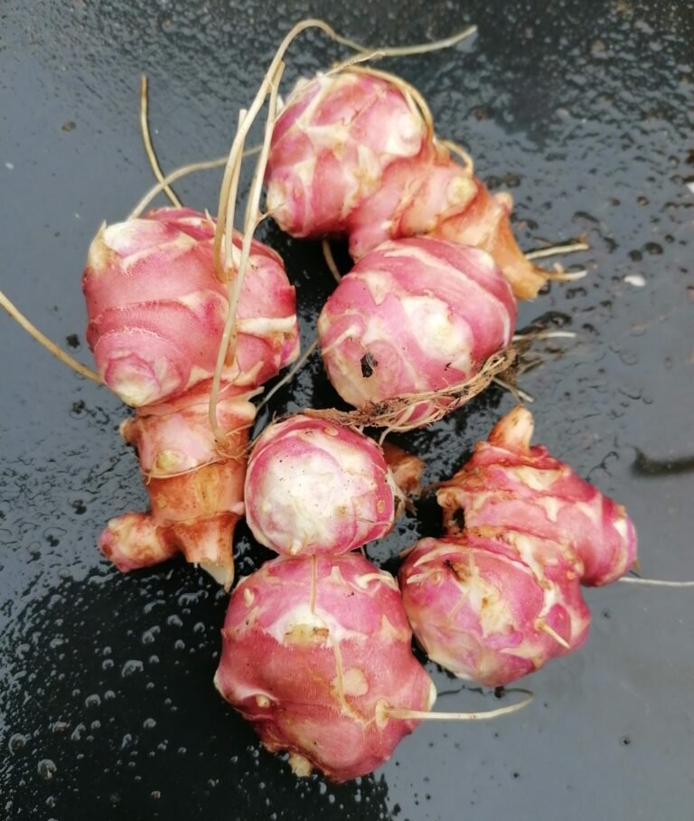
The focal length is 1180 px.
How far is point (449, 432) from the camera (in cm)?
35.2
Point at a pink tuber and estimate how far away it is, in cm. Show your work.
Pixel: (177, 373)
Endpoints: (177, 208), (191, 561)
Size in pixels = √((191 - 177)² + (561 - 208)²) = 353 px
Actual size ≈ 9.1 cm
Distance = focal length × actual size / size in pixels = 1180 × 9.1 / 353 = 30.4 cm
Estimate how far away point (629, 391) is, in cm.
36.0
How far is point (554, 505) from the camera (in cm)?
31.1
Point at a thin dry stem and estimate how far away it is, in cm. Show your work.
Pixel: (259, 174)
Endpoints: (212, 427), (339, 36)
Size in pixels = √((339 - 212)² + (427 - 36)²) = 411 px
Actual size ≈ 9.7 cm
Distance = focal length × actual size / size in pixels = 1180 × 9.7 / 411 = 27.8 cm
